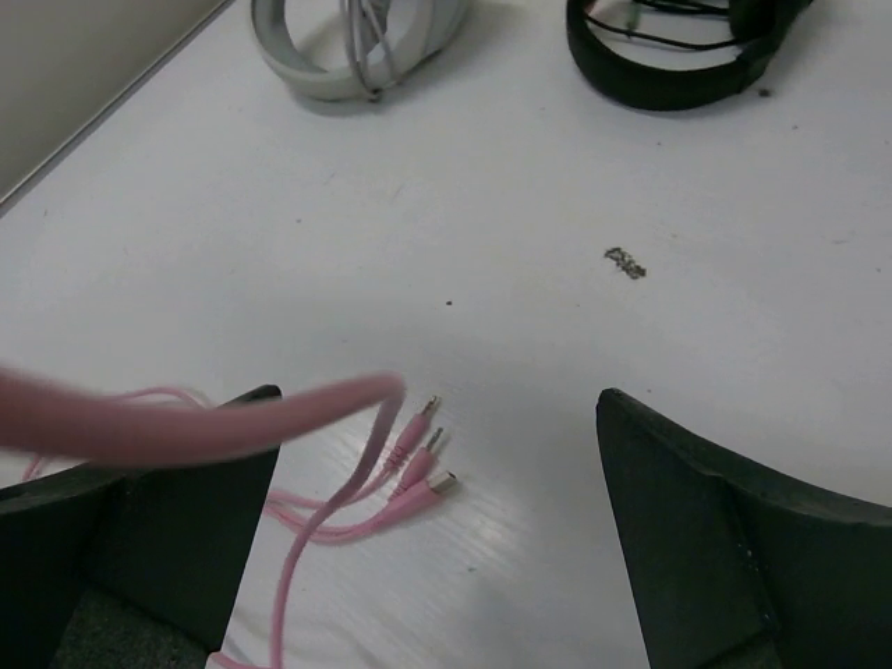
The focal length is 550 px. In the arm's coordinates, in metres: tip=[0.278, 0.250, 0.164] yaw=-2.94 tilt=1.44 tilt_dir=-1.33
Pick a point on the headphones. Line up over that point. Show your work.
Headphones: at (760, 24)
Going straight down, the gripper lands at: (523, 523)
Gap right in the image: about 0.183 m
Gap up in the image: about 0.309 m
Image right, in the arm's axes = (cos(yaw), sin(yaw)) = (cos(-2.94), sin(-2.94)) = (-0.980, -0.200)
Image up, in the arm's axes = (-sin(yaw), cos(yaw)) = (0.200, -0.980)
Move = gap right * image right + gap up * image up = 0.183 * (-0.980, -0.200) + 0.309 * (0.200, -0.980) = (-0.118, -0.339) m
Goal = tip + move = (0.278, 0.250) + (-0.118, -0.339) = (0.160, -0.089) m
Distance to move = sqrt((-0.118)^2 + (-0.339)^2) = 0.359 m
Already lined up (within 0.02 m)? 0.359 >= 0.02, so no
